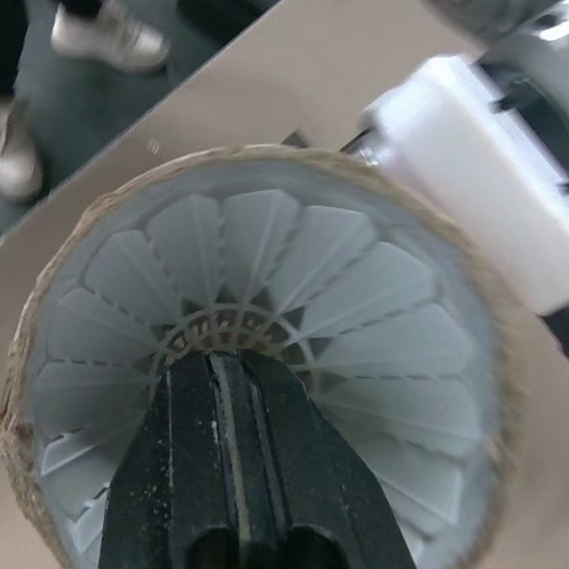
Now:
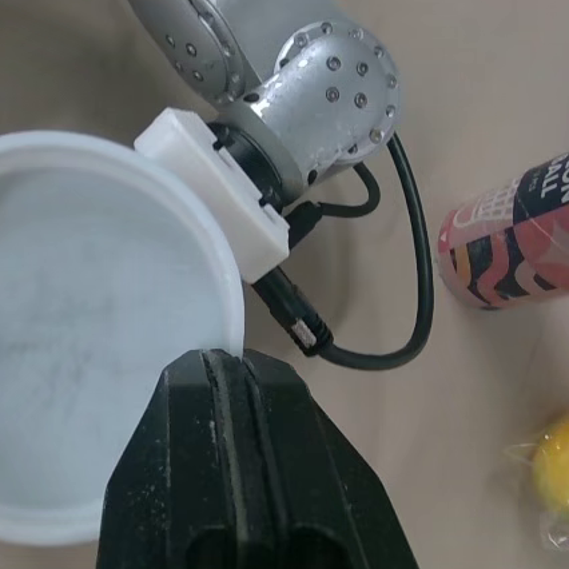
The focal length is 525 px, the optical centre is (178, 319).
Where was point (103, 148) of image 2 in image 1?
moved
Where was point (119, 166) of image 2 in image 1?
moved
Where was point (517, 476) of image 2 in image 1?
out of view
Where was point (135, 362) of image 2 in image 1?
out of view
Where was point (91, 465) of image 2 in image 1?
out of view
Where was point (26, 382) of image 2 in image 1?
out of view
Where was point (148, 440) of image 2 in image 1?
on the gripper
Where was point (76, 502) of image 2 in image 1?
out of view
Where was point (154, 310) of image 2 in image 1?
out of view
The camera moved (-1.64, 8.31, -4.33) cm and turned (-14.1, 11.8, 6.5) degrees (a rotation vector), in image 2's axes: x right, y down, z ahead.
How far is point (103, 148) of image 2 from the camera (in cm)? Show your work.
Same point in image 1: it moved, so can't triangulate
Depth: about 9.8 cm
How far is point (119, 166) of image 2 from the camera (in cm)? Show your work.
Same point in image 1: it moved, so can't triangulate
Depth: about 9.9 cm
